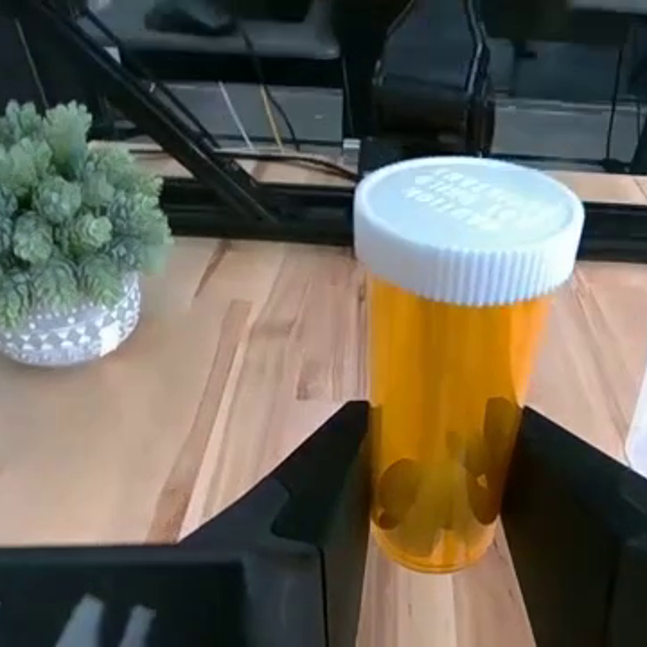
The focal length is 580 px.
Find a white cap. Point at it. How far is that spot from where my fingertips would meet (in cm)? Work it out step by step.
Where the fingertips would meet: at (444, 422), depth ≈ 10.9 cm
White cap: at (469, 234), depth ≈ 6.9 cm
Forward = object depth − fingertip depth = 6.9 − 10.9 = -4.0 cm
Right of the fingertips ≈ -0.1 cm
Down from the fingertips ≈ -2.9 cm
Total distance = √(forward² + right² + down²) = √((-4.0)² + (-0.1)² + (-2.9)²) = 4.9 cm
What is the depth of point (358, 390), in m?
0.359
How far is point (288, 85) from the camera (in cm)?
76.6
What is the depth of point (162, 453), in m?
0.311
